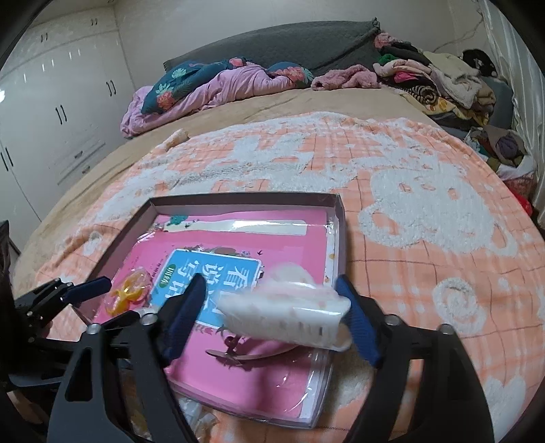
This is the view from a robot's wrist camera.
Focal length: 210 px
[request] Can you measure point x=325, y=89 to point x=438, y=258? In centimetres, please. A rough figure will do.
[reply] Estimated: 116 cm.
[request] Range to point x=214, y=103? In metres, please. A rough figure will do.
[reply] 1.20 m or so.
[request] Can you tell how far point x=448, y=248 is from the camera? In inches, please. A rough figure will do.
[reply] That's 7 in.
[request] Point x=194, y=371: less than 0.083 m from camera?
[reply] no
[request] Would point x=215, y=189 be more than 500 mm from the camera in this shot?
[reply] no
